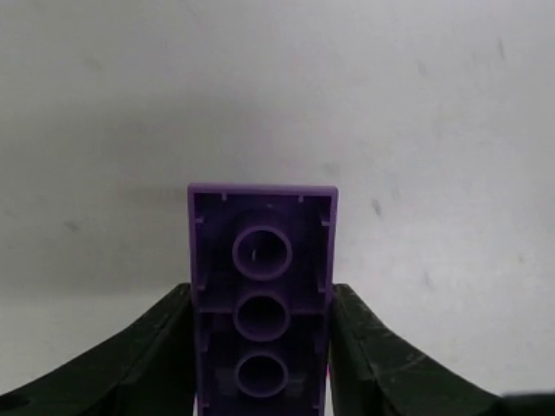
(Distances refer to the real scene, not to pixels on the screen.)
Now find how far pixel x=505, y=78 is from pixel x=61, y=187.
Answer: About 134 millimetres.
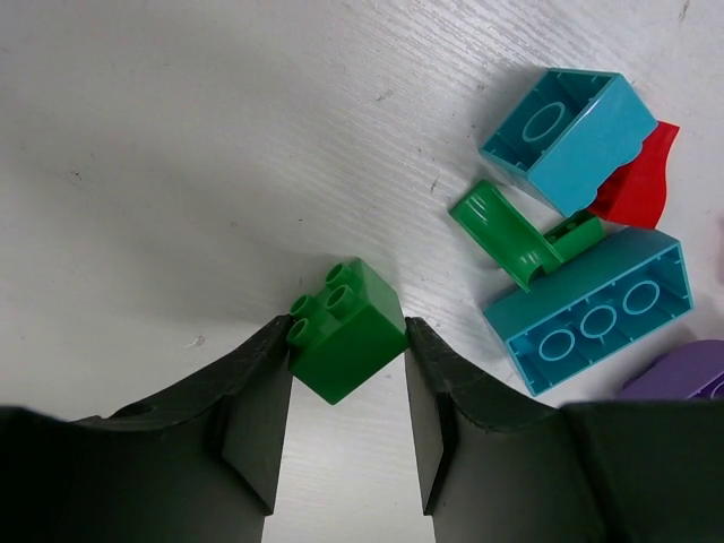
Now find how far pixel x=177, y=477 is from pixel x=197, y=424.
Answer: About 9 millimetres.
